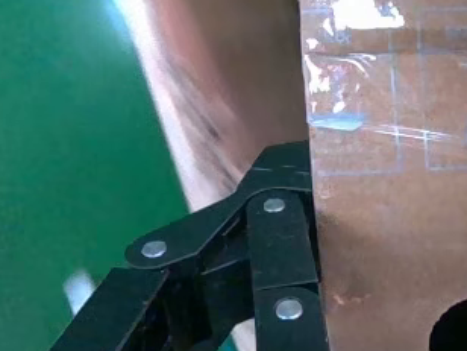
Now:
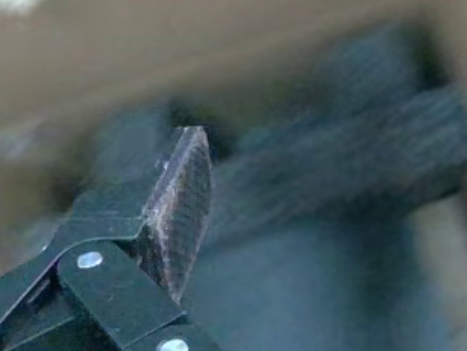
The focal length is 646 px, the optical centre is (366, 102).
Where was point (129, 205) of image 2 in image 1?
on the gripper
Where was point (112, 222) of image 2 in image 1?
on the gripper
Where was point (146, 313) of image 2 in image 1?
on the gripper
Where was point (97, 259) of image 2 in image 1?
on the gripper
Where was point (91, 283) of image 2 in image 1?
on the gripper
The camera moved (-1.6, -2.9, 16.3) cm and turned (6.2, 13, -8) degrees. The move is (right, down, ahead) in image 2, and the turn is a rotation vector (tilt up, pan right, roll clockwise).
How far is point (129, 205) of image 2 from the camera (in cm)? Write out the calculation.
Same point in image 1: it moves with the camera, so can't triangulate
Estimated depth ≈ 12.2 cm
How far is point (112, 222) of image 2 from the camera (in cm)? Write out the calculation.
Same point in image 1: it moves with the camera, so can't triangulate
Estimated depth ≈ 11.6 cm
